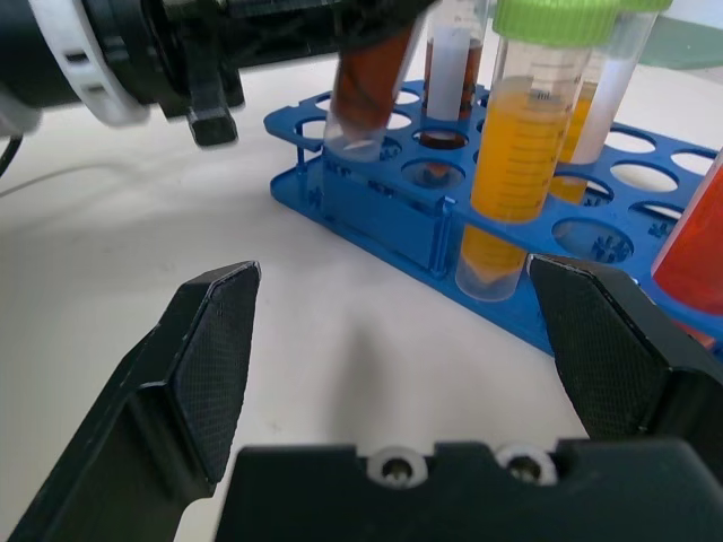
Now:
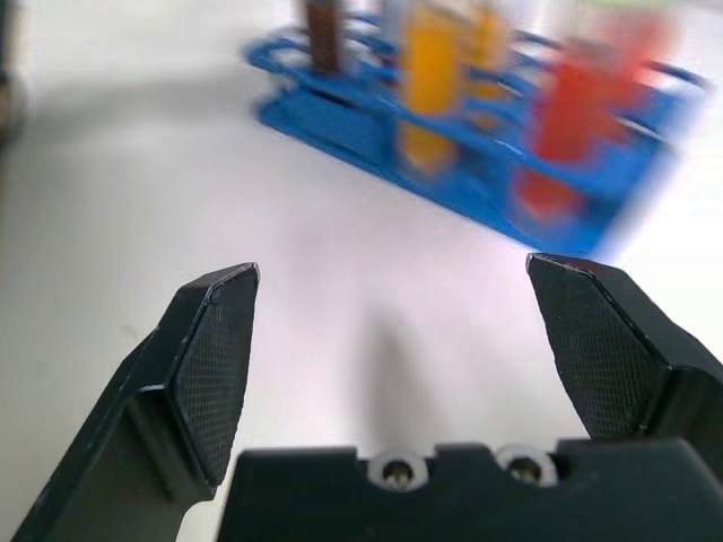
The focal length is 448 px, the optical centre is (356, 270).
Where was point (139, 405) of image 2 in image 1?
on the gripper
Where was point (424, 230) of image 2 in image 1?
[512, 369]
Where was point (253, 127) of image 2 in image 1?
[281, 205]
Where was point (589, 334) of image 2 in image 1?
on the gripper
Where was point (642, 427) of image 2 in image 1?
on the gripper
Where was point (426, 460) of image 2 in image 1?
on the gripper
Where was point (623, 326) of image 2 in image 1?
on the gripper
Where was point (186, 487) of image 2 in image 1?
on the gripper
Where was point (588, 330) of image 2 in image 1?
on the gripper
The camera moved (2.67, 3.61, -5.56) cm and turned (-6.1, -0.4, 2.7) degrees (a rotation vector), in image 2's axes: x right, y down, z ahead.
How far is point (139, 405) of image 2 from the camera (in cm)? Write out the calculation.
Match in image 1: it moves with the camera, so can't triangulate
Depth by eye ≈ 6.0 cm
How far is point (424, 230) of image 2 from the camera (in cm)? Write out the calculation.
Match in image 1: (512, 369)
Lens distortion: small
With the camera's turn undone = (512, 369) rotated by (6.1, 0.4, -2.7) degrees = (516, 313)
Parallax in x = 516 - 424 = 92 px
Pixels from centre = 516 - 356 = 160 px
Depth = (focal length * move right - pixels from centre * move ahead) / parallax = (448 * 2.67 - 160 * (-5.56)) / 92 = (1196.16 - (-889.6)) / 92 = 2085.76 / 92 = 22.7 cm
